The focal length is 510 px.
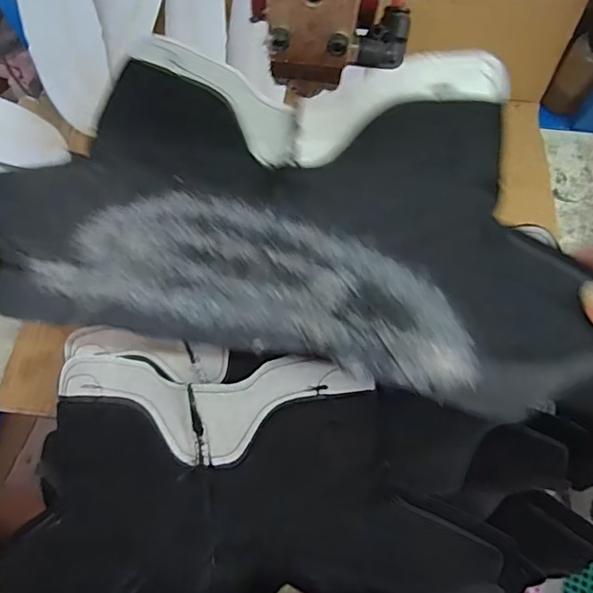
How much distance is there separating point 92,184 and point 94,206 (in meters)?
0.014

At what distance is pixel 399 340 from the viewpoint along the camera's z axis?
288mm

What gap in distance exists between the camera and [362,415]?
1.185 feet

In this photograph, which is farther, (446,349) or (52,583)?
(52,583)

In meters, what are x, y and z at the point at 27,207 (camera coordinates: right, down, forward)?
(-0.159, -0.054, 0.293)

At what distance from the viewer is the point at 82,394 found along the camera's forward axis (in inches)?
16.37

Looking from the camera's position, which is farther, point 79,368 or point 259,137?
point 79,368

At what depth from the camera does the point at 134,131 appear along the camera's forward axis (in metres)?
0.309

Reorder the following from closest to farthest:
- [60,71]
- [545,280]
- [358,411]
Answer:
[545,280]
[358,411]
[60,71]

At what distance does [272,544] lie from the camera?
396mm

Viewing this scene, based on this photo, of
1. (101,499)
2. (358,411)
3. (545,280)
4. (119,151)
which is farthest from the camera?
(101,499)

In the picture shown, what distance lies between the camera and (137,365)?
419 mm

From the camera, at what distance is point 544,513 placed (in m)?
0.440

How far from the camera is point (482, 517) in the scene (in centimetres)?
38.4

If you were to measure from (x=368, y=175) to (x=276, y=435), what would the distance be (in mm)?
191

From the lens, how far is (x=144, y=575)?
395mm

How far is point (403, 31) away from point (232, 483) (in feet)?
1.036

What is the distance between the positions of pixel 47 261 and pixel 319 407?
0.199 metres

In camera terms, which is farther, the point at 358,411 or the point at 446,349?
the point at 358,411

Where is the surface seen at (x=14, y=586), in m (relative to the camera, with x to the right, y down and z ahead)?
(-0.222, 0.223, 0.431)

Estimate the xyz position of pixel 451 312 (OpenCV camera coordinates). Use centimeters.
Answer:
(8.5, 0.7, 28.4)

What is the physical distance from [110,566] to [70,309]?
0.743 feet

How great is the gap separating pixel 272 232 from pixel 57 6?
37.5 centimetres
